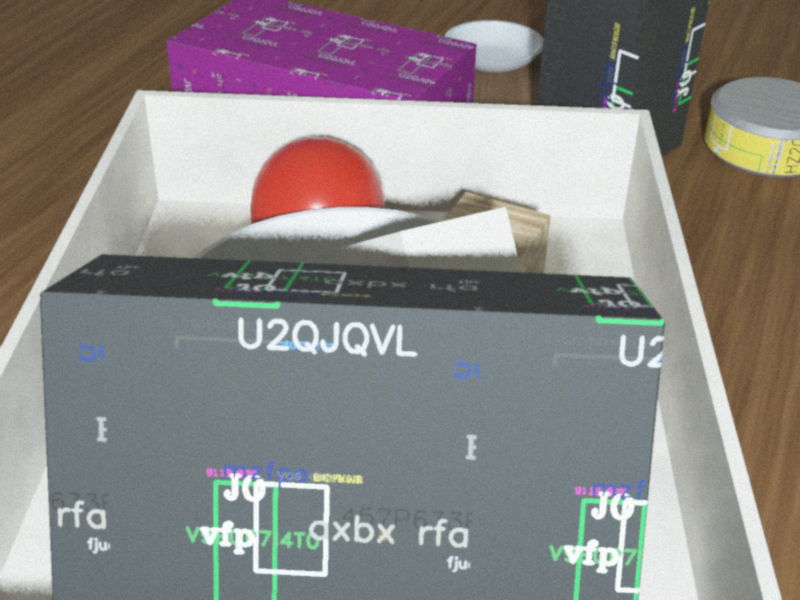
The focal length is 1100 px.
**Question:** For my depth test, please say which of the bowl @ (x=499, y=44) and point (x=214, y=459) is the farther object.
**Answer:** Looks like the bowl @ (x=499, y=44).

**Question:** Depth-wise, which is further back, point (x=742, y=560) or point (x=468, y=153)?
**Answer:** Point (x=468, y=153) is further.

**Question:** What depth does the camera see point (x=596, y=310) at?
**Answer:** The camera is 348mm from point (x=596, y=310).

